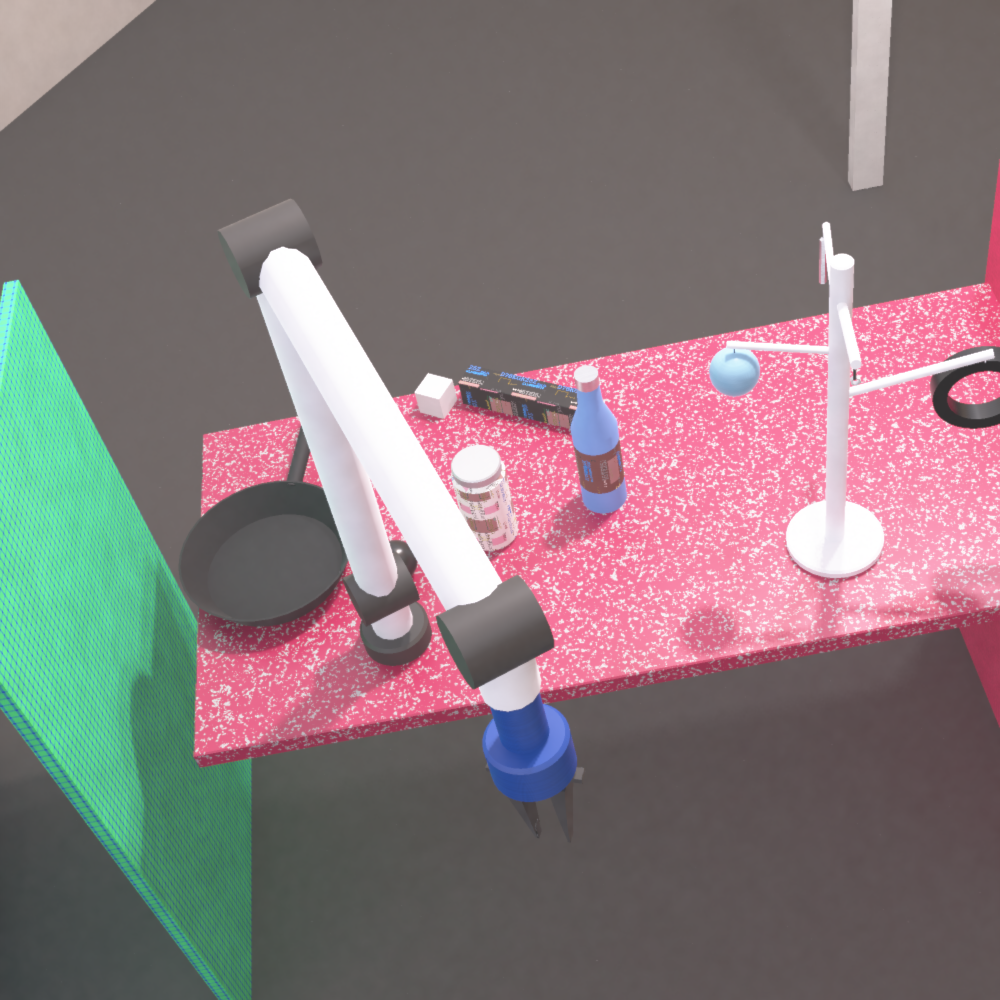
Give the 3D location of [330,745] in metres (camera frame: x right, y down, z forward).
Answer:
(-0.313, 0.453, 2.706)

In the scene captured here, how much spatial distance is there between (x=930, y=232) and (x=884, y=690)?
4.143ft

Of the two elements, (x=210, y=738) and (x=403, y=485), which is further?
(x=210, y=738)

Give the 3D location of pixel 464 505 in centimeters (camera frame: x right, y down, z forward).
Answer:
(-4.5, 0.7, 187.8)

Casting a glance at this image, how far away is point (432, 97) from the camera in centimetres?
404.6

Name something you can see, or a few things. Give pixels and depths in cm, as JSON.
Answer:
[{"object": "bottle", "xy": [597, 446], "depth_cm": 185.6}, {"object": "pan", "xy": [265, 551], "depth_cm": 199.8}]

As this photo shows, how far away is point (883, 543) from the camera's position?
6.041 ft

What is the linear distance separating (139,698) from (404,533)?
1.044m

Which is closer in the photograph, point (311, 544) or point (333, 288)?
point (311, 544)

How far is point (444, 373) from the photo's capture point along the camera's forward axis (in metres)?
3.313

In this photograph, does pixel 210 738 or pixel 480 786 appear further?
pixel 480 786

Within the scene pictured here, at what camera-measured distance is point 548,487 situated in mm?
2000

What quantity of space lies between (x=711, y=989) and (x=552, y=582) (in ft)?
2.691

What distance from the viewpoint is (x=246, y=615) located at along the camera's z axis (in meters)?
1.929

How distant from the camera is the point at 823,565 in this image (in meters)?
1.825

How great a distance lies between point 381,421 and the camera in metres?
1.230

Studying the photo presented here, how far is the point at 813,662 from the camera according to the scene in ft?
8.735

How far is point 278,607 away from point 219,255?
6.555 ft
